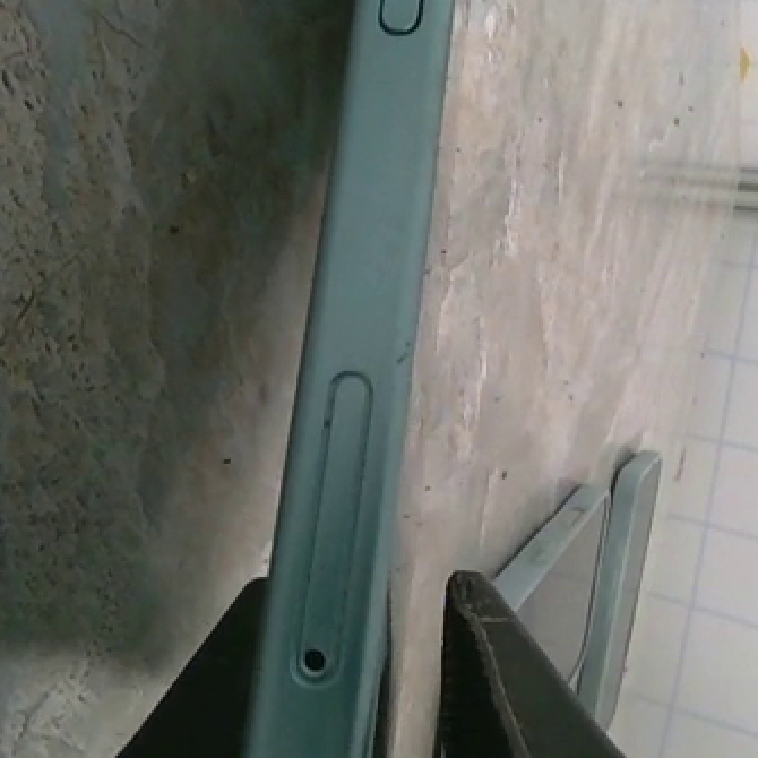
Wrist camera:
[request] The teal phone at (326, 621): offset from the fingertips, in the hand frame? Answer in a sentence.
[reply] The move is 0.4 centimetres left, 2.0 centimetres up and 1.9 centimetres back.
